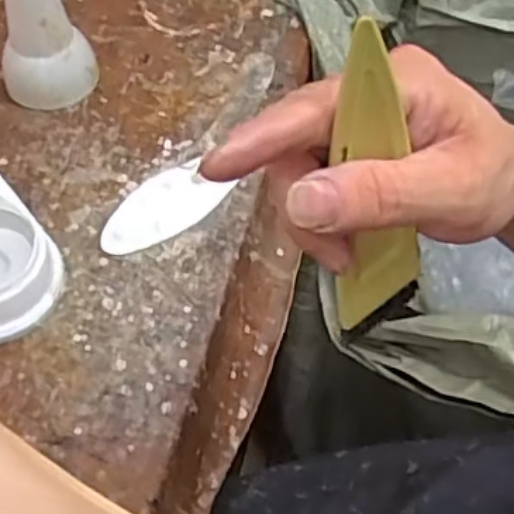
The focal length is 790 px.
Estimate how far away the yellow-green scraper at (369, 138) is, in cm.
27.1
